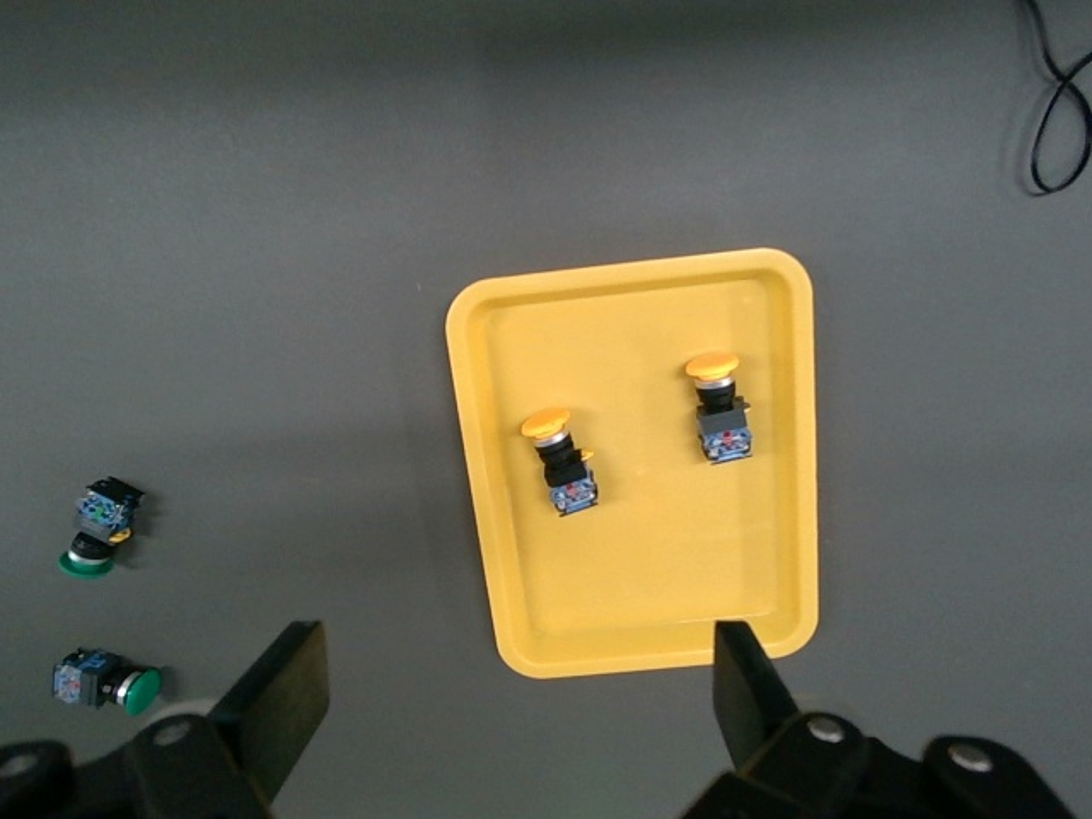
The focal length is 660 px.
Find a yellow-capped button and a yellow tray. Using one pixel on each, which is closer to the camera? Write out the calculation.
Yellow-capped button: at (714, 365), depth ≈ 49.0 cm
Yellow tray: at (620, 584), depth ≈ 56.6 cm
Comparison: 49.0 < 56.6
Answer: yellow-capped button
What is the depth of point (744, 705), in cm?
12.3
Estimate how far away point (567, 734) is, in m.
0.61
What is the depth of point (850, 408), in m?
0.52
